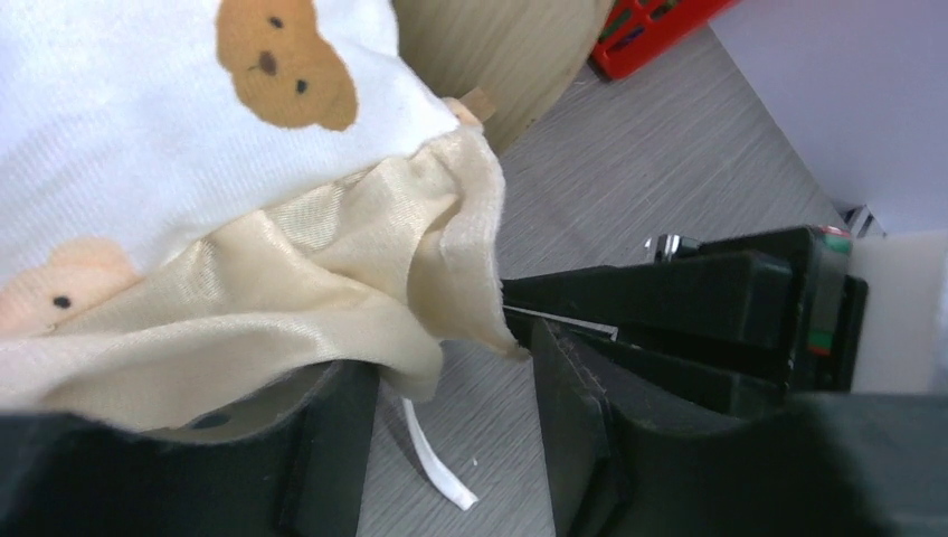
Tell the distance of the fingers tips to the white strip at 445,481. Use cm. Reply in plain English.
roughly 15 cm

